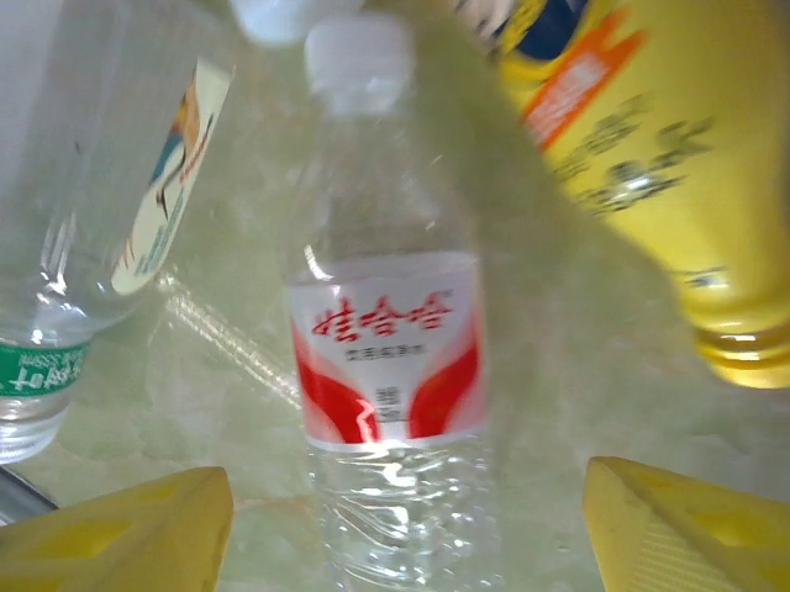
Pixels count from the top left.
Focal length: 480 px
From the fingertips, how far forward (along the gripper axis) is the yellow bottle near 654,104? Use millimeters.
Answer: 55mm
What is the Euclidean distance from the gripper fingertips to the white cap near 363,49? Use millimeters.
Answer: 118mm
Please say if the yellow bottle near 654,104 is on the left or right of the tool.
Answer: right
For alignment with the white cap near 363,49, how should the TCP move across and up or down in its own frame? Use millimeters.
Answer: left by 12mm; up by 79mm
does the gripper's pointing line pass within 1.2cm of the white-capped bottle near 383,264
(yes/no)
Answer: no
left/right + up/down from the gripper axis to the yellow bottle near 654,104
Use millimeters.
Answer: right by 60mm; up by 66mm
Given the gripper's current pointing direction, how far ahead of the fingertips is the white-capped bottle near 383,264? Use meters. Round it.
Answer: 0.05m
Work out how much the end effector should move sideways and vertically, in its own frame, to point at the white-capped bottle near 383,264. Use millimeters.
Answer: left by 6mm; up by 26mm
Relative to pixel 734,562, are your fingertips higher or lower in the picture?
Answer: higher
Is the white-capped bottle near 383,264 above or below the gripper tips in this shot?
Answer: above
